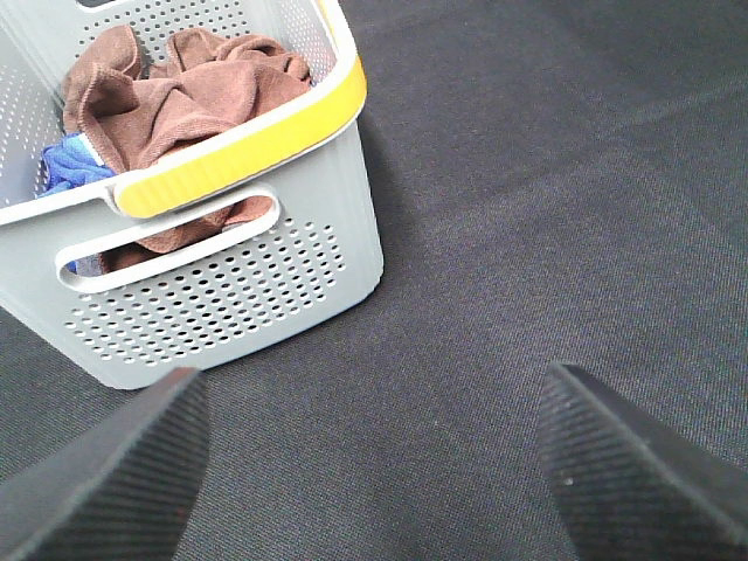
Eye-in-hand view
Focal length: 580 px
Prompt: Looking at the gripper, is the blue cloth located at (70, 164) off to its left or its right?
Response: Left.

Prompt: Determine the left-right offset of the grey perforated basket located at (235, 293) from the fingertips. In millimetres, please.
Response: Left: 83mm.

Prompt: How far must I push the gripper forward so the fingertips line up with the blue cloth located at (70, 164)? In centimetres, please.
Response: 37.0cm.

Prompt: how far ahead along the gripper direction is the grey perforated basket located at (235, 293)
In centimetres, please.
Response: 23.5cm.

